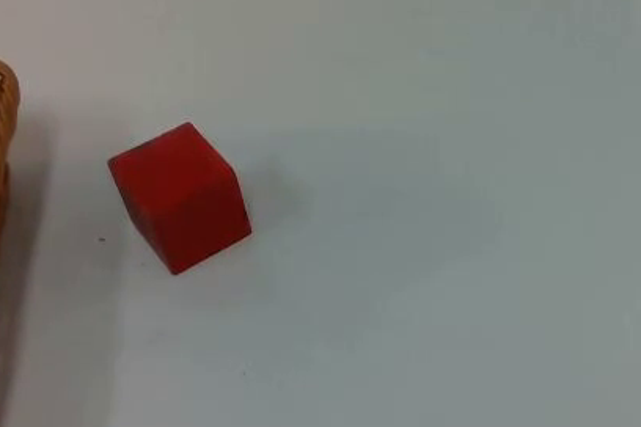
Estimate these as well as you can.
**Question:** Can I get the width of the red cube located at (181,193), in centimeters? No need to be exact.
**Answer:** about 6 centimeters

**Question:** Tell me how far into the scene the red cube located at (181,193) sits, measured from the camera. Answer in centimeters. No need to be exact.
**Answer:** about 49 centimeters

